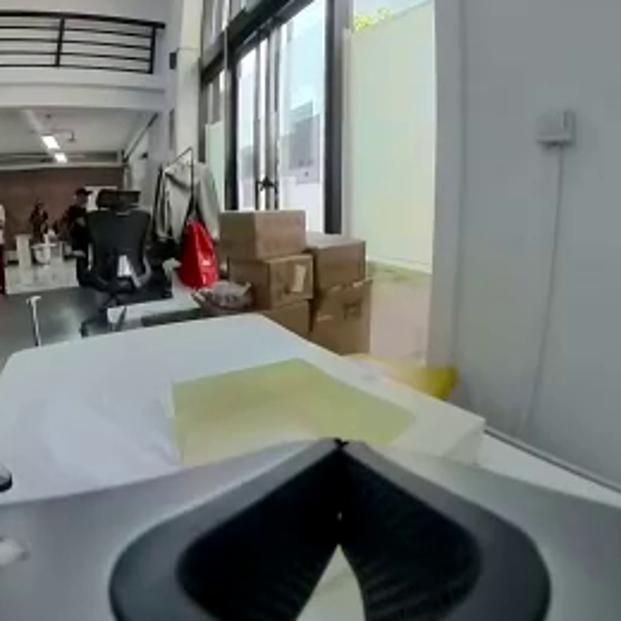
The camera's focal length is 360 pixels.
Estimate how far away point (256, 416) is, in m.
0.473
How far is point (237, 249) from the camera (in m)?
1.271
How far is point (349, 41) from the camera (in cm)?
180.6
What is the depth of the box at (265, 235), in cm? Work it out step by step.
Actual size ≈ 31.0 cm
Opposite edges: (220, 235), (304, 235)
Size in the image = 304 − 220 = 84 px
Distance = focal length × actual size / size in the image = 360 × 31.0 / 84 = 132.9 cm
